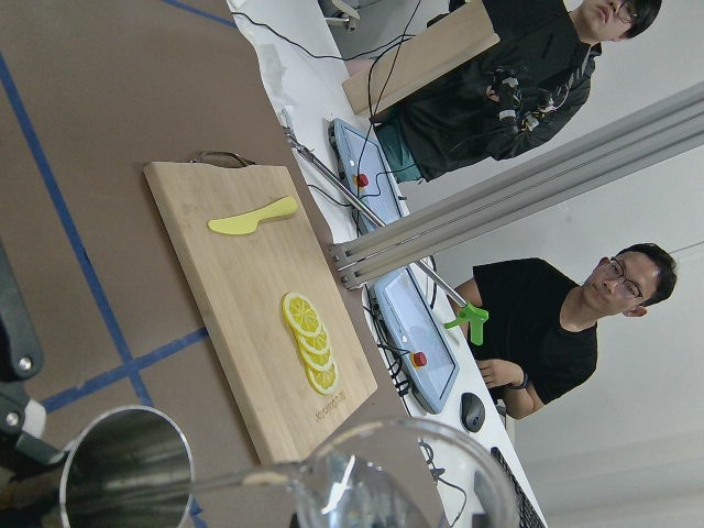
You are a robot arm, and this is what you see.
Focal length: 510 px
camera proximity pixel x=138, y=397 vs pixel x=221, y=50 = pixel x=138, y=397
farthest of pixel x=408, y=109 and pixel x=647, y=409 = pixel x=647, y=409
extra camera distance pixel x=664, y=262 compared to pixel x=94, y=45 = 0.95 m
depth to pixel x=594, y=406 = 2.53 m
